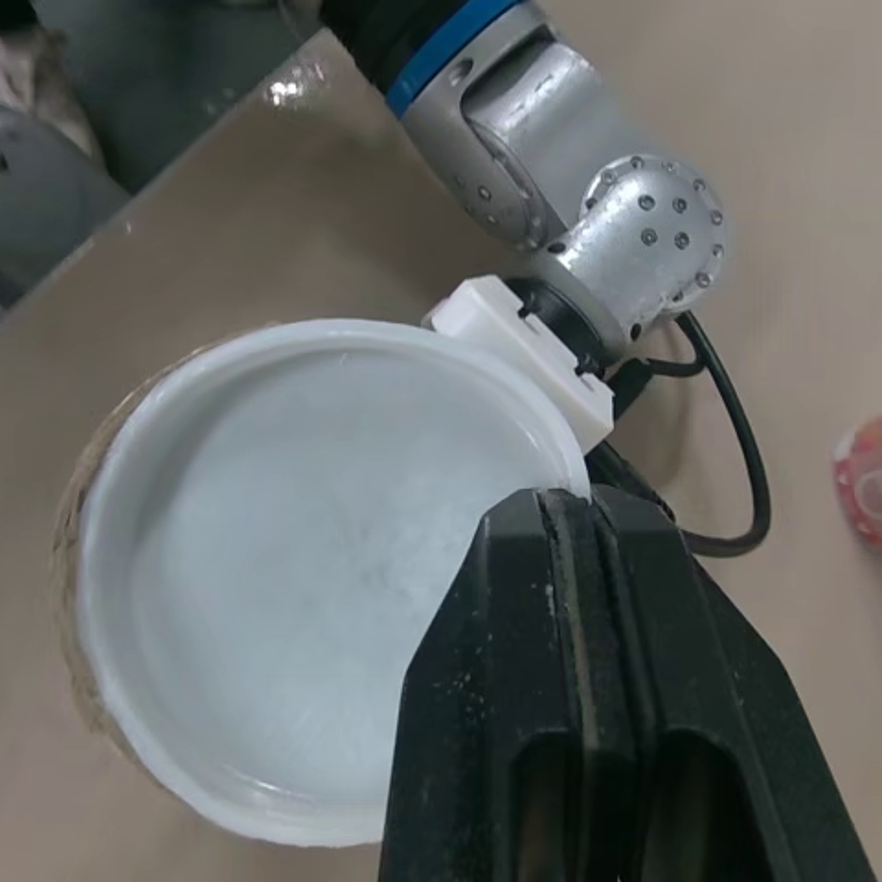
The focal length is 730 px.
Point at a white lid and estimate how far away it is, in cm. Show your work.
Position in the image: (287, 500)
Endpoints: (160, 782), (431, 334)
Span in pixels = sqrt((431 - 160)**2 + (782 - 334)**2) = 524 px
Real span ~ 6.7 cm
Depth = focal length * real span / span in pixels = 730 * 6.7 / 524 = 9.3 cm
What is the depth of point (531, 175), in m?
0.223
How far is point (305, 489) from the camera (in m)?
0.104
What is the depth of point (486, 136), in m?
0.222
